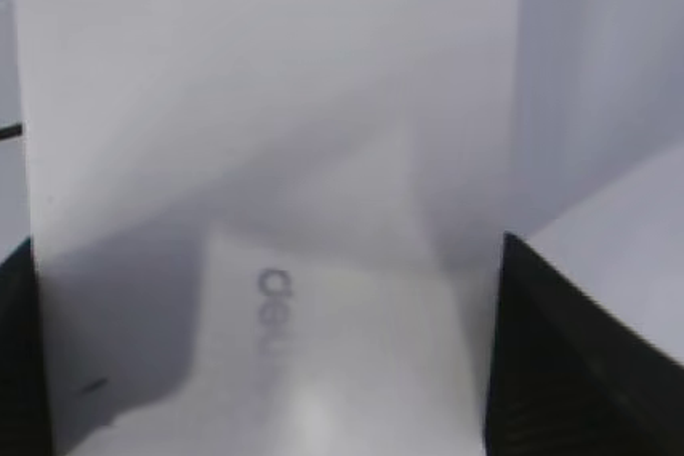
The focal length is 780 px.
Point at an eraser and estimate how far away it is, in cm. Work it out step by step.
Location: (266, 112)
Edge pixels: (26, 164), (506, 164)
Size in the image = 506 - 26 = 480 px
Real size ≈ 6.1 cm
Distance from the camera = focal length · real size / size in the image = 780 · 6.1 / 480 = 9.9 cm
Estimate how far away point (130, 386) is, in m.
0.106
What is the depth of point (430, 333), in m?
0.106
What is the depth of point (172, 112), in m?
0.097
